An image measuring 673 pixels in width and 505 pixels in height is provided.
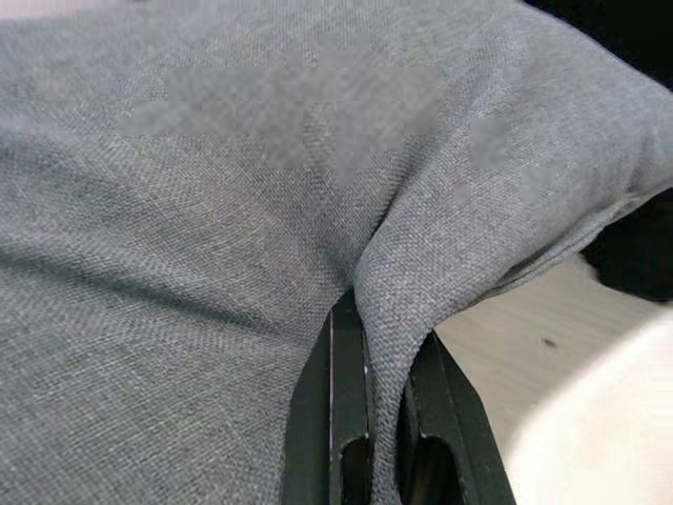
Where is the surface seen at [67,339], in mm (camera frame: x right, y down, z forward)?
(-52, 18, 81)

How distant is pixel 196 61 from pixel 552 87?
98mm

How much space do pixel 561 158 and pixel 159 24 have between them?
110 mm

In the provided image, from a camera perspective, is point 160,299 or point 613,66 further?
point 613,66

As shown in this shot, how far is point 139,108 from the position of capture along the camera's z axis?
0.326ft

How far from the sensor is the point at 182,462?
0.246ft

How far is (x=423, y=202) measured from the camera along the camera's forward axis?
9.4 cm

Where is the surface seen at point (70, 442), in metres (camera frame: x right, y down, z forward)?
(-0.045, 0.033, 0.072)

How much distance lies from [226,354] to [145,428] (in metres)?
0.020

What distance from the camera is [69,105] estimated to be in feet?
0.321

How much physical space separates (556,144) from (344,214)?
5.8 centimetres

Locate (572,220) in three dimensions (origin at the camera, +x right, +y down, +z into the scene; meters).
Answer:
(0.059, -0.007, 0.106)

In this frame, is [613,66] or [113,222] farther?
[613,66]

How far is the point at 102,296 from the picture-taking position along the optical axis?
0.286 ft

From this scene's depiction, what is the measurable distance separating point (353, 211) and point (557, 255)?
5.3 cm

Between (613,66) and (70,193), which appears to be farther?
(613,66)

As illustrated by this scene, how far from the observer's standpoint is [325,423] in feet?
0.218

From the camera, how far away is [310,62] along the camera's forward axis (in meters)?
0.111

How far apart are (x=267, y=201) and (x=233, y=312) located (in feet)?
0.095

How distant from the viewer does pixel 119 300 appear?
8.8 centimetres

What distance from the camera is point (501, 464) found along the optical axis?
0.062 meters
